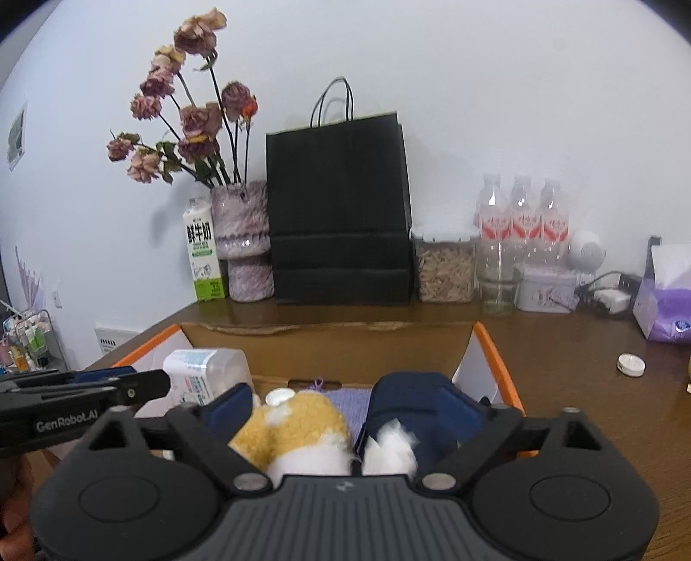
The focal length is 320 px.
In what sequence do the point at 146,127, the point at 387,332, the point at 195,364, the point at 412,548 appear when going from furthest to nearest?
the point at 146,127, the point at 387,332, the point at 195,364, the point at 412,548

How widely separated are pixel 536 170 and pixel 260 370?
0.594 m

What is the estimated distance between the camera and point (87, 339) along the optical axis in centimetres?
112.2

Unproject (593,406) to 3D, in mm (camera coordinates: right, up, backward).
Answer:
(245, -94, -238)

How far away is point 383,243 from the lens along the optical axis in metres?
0.527

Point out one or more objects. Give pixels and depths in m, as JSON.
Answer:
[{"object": "box", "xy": [328, 341], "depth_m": 0.314}]

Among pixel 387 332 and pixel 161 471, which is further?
pixel 387 332

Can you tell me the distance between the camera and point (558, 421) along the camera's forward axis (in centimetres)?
7.5

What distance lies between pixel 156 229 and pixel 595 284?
43.15 inches

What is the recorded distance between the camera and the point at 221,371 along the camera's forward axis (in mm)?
262

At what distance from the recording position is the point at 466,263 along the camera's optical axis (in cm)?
50.7

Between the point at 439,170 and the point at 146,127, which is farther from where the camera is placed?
the point at 146,127

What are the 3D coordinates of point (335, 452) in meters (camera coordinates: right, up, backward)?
(-0.007, -0.083, -0.177)

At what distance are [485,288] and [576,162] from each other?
346mm

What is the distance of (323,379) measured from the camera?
326 mm

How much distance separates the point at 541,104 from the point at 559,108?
0.129 ft

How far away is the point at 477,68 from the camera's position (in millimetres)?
455

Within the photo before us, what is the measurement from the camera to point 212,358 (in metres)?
0.268
